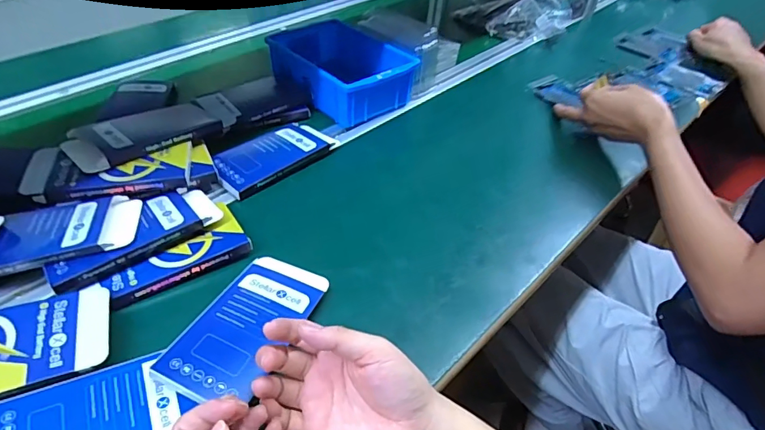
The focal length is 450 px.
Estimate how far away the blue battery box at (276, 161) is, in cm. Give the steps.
Opposite edges: (223, 187), (328, 136)
Real size ≈ 14.2 cm
Size in the image = √((328 − 223)² + (187 − 136)²) = 117 px
Depth = focal length × real size ÷ size in the image = 450 × 14.2 ÷ 117 = 54.6 cm
